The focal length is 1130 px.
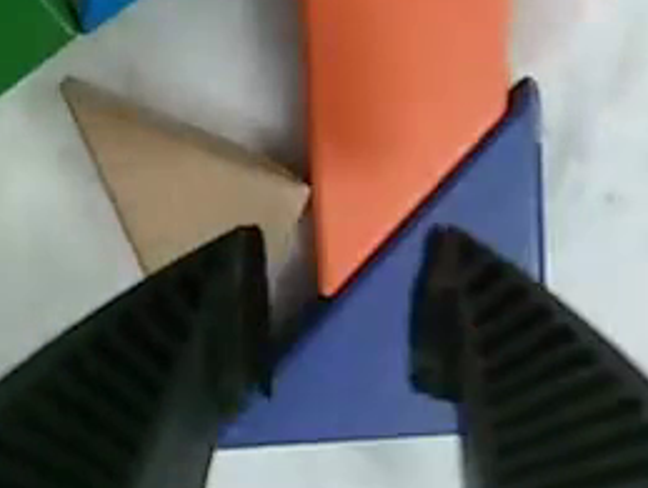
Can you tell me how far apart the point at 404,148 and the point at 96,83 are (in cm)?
4.2

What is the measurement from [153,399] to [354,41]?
5.5 cm

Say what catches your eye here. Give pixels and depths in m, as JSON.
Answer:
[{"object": "dark blue triangle", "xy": [494, 191], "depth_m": 0.149}, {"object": "orange parallelogram", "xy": [404, 3], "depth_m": 0.137}, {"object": "small tan triangle", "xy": [171, 176], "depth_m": 0.145}]

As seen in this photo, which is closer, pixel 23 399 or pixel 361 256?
pixel 23 399

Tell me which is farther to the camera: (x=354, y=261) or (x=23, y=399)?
(x=354, y=261)

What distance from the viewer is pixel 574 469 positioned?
0.307 feet

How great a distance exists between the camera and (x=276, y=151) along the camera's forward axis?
153mm

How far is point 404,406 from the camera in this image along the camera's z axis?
161mm

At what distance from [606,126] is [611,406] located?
0.207 ft

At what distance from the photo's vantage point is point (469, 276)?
0.117m

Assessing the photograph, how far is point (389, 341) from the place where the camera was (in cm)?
15.7

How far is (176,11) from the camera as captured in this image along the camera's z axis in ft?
0.479

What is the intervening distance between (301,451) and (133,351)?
0.206 feet

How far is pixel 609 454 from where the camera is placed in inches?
3.73

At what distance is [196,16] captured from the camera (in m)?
0.146

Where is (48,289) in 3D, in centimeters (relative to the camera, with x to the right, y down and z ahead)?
(-3.8, 0.6, 15.8)

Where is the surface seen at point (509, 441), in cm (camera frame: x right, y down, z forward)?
(1.5, 1.6, 9.7)
